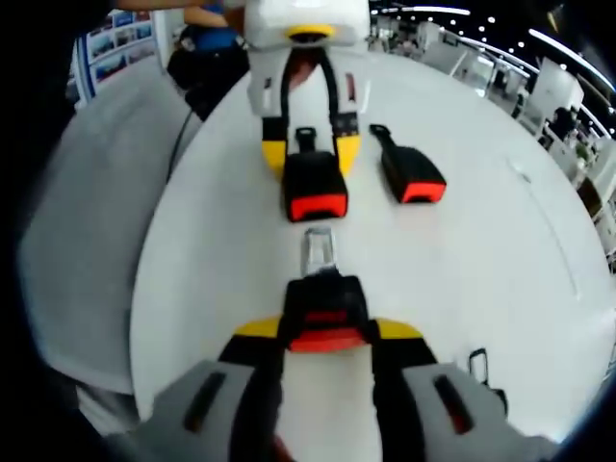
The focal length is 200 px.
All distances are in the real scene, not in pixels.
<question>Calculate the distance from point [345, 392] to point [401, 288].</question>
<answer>3.4 inches</answer>
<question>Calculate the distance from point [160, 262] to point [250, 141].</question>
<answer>7.6 inches</answer>
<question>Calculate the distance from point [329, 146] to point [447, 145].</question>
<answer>7.9 inches</answer>
